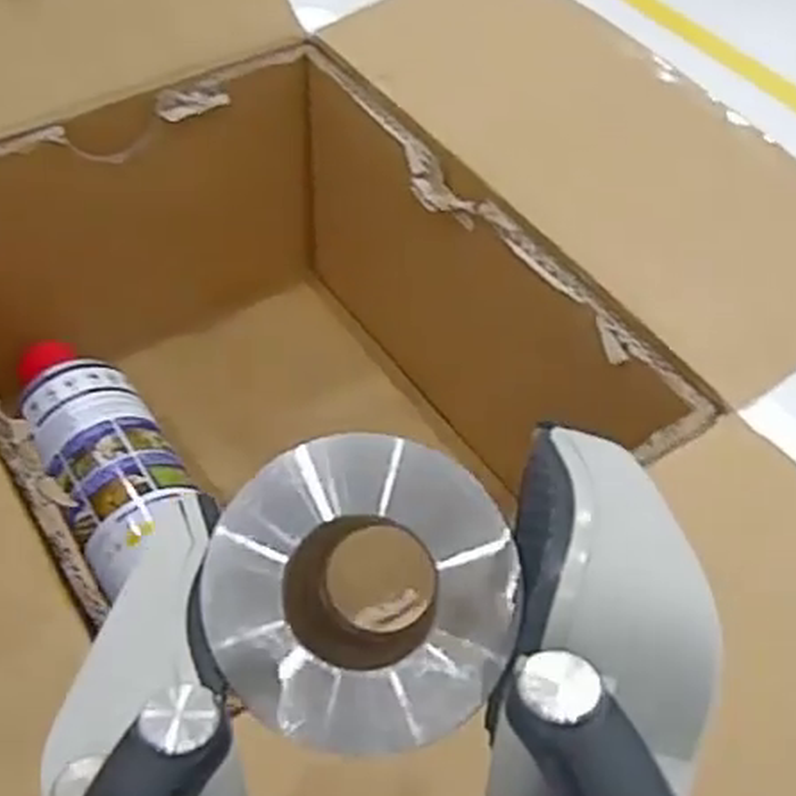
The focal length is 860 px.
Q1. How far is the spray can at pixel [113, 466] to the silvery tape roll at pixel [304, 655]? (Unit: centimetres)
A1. Roughly 31.3 centimetres.

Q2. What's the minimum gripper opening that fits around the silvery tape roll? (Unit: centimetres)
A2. Roughly 4.2 centimetres.

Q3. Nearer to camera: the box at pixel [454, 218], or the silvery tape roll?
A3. The silvery tape roll.

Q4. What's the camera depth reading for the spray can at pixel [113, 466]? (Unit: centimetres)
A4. Roughly 39.9 centimetres.

